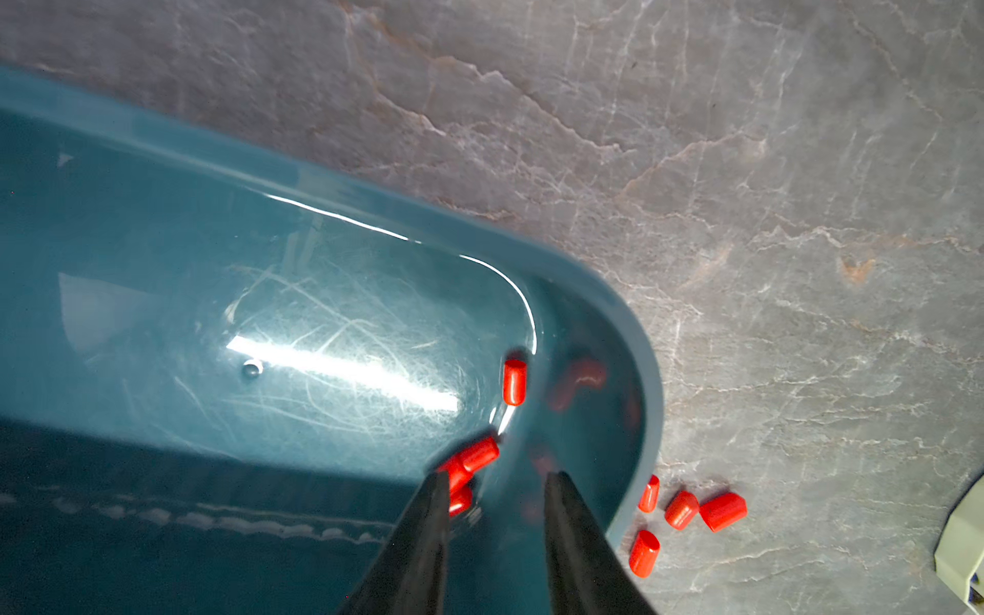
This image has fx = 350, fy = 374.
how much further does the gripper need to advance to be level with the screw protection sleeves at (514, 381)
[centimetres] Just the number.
5.3
